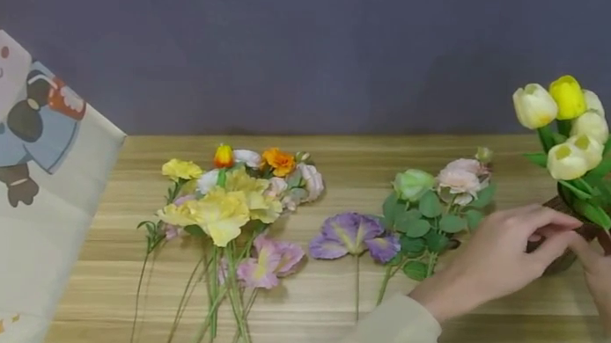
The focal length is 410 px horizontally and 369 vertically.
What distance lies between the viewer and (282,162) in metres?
0.705

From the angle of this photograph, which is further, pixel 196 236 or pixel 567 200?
pixel 196 236

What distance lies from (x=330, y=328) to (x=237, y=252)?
193mm

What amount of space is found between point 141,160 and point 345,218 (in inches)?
16.00

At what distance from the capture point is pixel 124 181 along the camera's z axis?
775 mm

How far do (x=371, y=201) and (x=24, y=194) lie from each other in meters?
0.519

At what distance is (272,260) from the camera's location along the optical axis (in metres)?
0.620

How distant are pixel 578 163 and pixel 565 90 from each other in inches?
3.49

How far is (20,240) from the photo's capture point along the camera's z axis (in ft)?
1.989

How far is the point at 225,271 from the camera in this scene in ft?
2.092

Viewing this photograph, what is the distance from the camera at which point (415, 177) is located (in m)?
0.651

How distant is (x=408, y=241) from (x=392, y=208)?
0.241 feet

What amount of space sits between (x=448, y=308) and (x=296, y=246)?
33.2 cm

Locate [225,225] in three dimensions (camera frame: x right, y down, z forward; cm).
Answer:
(-11.3, 8.5, 59.7)

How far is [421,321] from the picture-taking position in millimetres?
354

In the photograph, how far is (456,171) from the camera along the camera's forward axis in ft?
2.043

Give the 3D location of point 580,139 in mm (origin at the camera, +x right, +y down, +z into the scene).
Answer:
(251, -32, 357)

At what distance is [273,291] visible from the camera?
0.634 m

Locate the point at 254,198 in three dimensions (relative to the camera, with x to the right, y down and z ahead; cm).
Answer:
(-7.6, 4.6, 63.0)
